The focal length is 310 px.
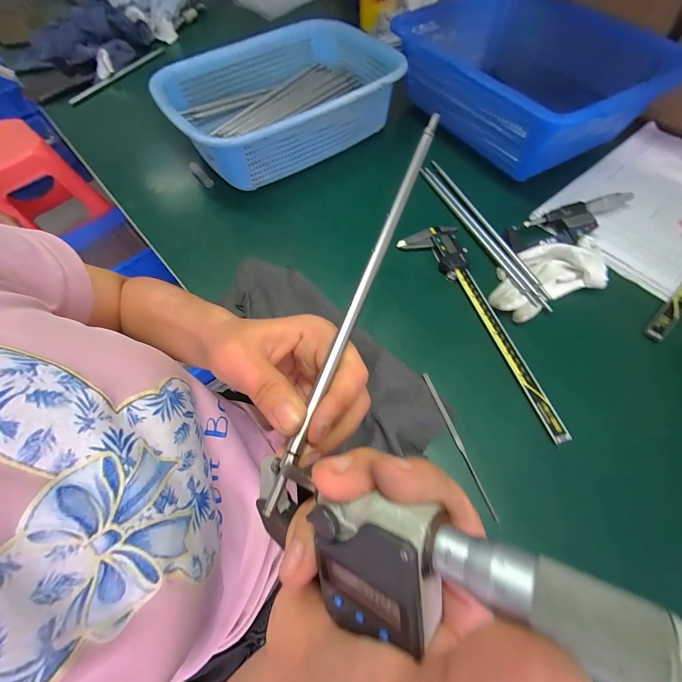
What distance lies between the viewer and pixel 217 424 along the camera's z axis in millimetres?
284

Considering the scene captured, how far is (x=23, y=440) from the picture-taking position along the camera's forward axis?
0.15 meters

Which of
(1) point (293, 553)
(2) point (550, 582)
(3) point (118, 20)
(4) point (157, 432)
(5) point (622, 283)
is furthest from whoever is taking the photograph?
(3) point (118, 20)

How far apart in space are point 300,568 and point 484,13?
740 mm

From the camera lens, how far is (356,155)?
492 mm

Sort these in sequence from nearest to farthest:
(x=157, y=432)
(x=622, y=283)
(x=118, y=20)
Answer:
(x=157, y=432) → (x=622, y=283) → (x=118, y=20)

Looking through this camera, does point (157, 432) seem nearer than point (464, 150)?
Yes

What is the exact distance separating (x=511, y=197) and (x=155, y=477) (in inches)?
21.07

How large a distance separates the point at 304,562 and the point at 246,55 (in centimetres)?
67.4

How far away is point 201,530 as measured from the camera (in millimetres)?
204

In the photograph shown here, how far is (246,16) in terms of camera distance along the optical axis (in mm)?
716

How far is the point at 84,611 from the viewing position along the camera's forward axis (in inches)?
5.50

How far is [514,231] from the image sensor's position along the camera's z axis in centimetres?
39.9

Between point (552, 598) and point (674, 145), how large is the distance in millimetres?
691

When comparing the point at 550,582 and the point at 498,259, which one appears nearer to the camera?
the point at 550,582

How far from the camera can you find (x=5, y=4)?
27.02 inches

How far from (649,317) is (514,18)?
51.0 centimetres

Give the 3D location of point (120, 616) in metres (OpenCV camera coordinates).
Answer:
(-0.106, 0.132, 0.149)

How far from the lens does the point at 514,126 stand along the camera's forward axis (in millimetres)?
399

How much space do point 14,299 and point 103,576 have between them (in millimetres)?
159

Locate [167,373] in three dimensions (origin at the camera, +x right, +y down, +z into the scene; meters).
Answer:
(-0.130, 0.024, 0.232)

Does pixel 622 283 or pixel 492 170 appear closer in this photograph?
pixel 622 283

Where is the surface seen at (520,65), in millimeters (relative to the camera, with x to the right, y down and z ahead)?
(308, -472, 529)
